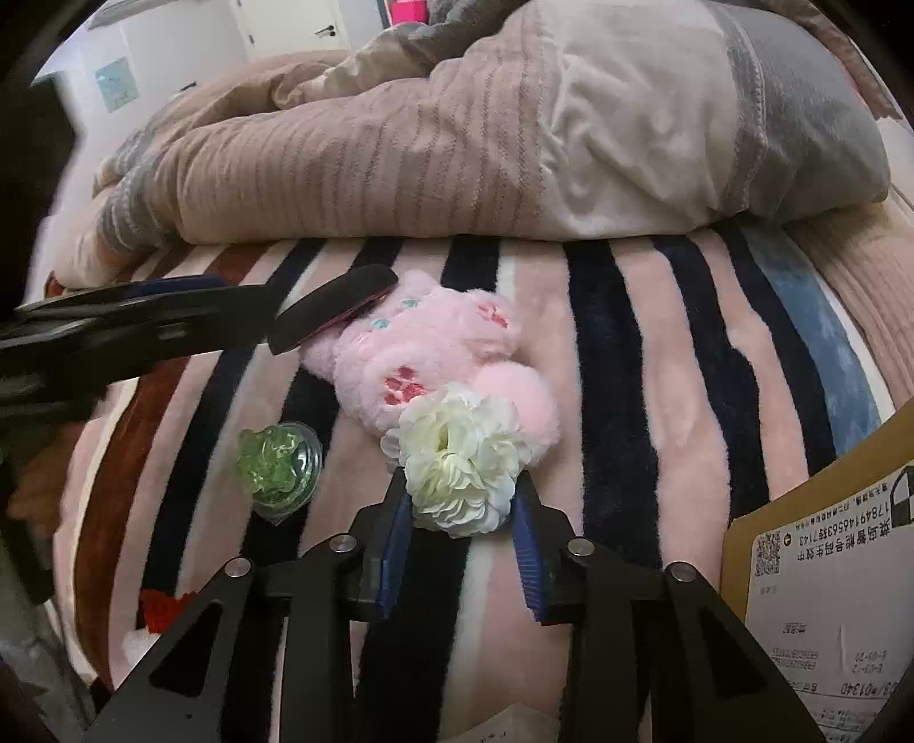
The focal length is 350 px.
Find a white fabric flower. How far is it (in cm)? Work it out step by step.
Pixel: (461, 450)
Endpoints: (434, 393), (494, 529)
Size in the image = sqrt((494 - 434)**2 + (529 - 393)**2) = 149 px
Real size ~ 4.8 cm
Depth = focal length * real size / size in the image = 350 * 4.8 / 149 = 11.3 cm
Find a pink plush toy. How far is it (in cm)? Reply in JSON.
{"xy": [427, 336], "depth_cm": 12.5}
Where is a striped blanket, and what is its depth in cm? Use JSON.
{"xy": [709, 375], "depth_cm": 13.9}
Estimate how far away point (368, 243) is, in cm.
23.2
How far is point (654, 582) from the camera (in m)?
0.061
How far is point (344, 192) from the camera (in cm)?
18.9
